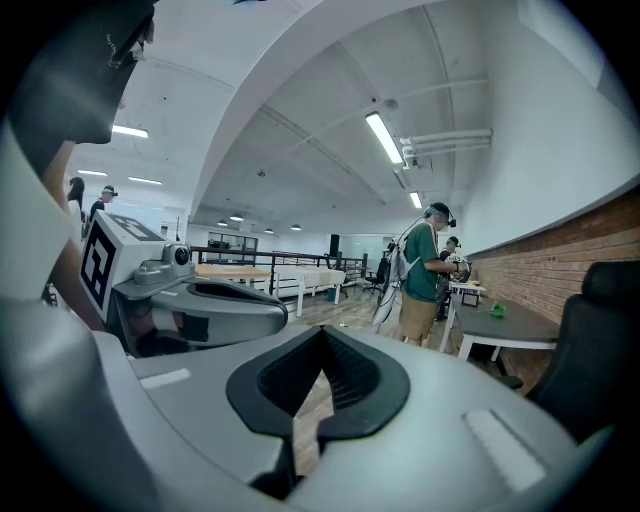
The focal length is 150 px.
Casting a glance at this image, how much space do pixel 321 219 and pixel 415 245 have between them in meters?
4.972

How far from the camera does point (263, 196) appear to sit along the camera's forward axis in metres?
4.949

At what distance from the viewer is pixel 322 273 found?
2.885m

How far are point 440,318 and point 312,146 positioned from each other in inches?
178.06

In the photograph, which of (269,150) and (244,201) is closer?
(269,150)

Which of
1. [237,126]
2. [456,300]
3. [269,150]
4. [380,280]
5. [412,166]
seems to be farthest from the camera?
[380,280]

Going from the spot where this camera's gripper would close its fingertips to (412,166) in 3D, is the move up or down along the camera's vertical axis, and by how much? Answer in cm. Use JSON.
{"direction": "up", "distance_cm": 167.6}

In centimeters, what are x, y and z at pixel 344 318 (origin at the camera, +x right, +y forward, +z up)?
(43.6, 263.9, -123.4)

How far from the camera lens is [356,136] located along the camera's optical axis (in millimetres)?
2533

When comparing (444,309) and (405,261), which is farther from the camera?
(444,309)

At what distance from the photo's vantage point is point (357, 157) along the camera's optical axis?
10.588ft

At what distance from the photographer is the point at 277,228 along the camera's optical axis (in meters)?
5.348

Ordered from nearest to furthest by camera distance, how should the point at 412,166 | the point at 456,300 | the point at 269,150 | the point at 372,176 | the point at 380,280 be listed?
the point at 456,300 < the point at 412,166 < the point at 269,150 < the point at 372,176 < the point at 380,280

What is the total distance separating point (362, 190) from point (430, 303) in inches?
175.11

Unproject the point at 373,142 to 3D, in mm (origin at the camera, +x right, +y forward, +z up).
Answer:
(1090, 2631, 2277)

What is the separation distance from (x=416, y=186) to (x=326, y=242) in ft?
10.760

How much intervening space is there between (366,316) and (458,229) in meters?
4.508

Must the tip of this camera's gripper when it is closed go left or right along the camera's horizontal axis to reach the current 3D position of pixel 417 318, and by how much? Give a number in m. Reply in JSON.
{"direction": "right", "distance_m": 0.798}

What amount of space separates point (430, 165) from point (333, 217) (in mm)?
3826

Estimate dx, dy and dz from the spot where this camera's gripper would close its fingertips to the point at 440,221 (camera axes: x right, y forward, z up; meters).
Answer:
(1.092, 1.038, 0.331)

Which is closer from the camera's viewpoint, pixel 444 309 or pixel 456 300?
pixel 456 300

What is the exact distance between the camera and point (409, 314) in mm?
1109

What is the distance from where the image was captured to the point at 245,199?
199.90 inches

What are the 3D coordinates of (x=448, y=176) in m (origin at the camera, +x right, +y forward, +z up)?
(3.150, 2.826, 1.868)

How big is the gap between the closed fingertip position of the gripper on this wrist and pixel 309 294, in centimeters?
406.1

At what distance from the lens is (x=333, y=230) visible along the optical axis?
17.744 feet

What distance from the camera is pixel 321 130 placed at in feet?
6.882
